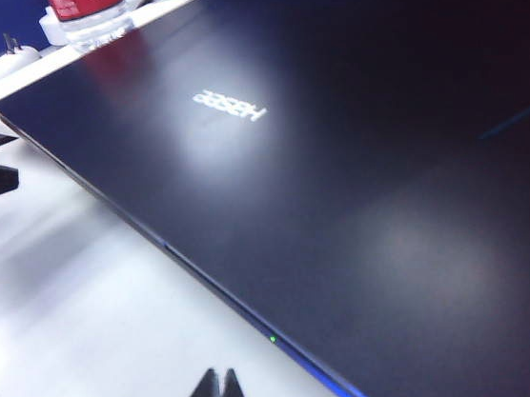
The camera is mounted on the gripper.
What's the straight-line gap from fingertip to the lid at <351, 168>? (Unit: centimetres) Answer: It's 9.7 centimeters.
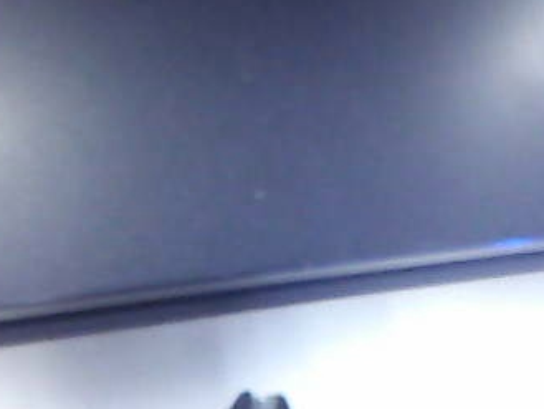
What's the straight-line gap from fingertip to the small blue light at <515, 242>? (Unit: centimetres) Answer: It's 4.2 centimeters.
